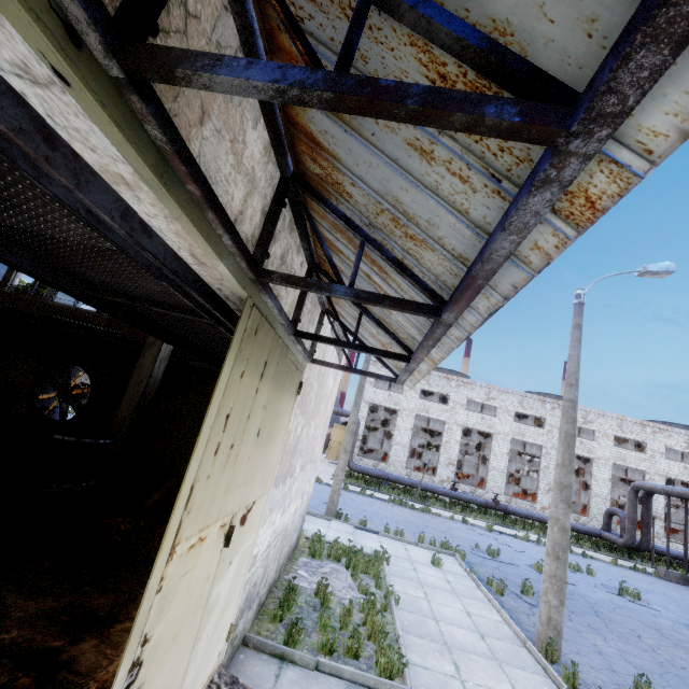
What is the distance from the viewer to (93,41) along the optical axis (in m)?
1.00

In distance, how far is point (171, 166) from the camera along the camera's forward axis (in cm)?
146

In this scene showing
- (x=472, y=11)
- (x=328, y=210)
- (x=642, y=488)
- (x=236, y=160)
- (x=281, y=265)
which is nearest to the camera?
(x=472, y=11)

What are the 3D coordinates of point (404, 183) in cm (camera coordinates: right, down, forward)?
(31, -83, 178)

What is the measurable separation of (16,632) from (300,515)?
6092mm

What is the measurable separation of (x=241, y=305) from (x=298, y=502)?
22.3ft

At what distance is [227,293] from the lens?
8.73ft

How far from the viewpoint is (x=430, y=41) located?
3.52ft

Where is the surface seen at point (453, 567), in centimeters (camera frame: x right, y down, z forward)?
(383, 784, 1209)

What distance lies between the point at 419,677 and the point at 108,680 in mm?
4692

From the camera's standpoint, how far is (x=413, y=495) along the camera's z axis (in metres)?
26.5

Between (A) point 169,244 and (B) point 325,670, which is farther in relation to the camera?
(B) point 325,670

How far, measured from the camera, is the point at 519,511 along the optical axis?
2652 centimetres

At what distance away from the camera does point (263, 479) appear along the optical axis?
4.28 metres

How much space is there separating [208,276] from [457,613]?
10.1 metres

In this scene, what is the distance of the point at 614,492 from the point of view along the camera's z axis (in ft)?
154

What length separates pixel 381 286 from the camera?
308cm

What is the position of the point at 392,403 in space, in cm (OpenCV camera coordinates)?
(465, 569, 3341)

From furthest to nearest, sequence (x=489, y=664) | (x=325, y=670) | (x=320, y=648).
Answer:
(x=489, y=664) > (x=320, y=648) > (x=325, y=670)

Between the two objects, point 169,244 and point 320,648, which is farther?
point 320,648

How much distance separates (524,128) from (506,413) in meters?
35.8

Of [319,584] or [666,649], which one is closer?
[319,584]

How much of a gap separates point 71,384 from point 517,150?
14695mm
